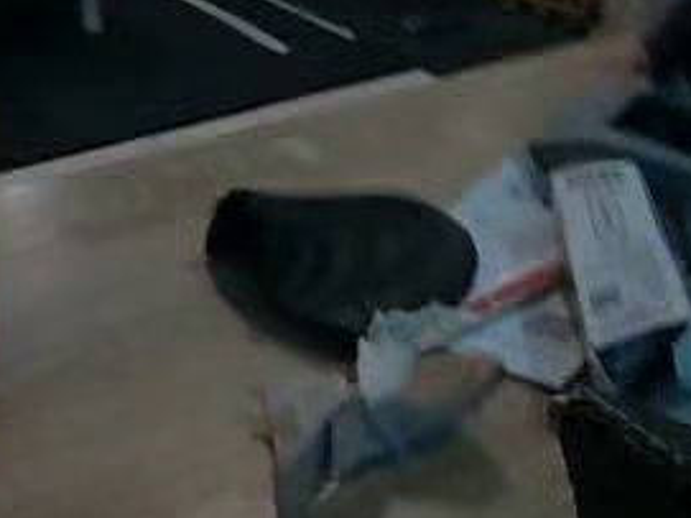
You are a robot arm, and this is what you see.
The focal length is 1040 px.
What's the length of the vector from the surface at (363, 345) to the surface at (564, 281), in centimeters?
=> Approximately 10.0 cm
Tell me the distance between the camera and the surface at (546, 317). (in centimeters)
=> Approximately 39.9 cm
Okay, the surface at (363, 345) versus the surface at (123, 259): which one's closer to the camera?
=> The surface at (363, 345)
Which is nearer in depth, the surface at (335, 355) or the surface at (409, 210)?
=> The surface at (335, 355)
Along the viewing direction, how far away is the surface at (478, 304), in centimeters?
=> Approximately 39.9 cm
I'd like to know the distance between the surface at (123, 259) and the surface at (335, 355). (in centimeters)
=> Approximately 11.4 cm
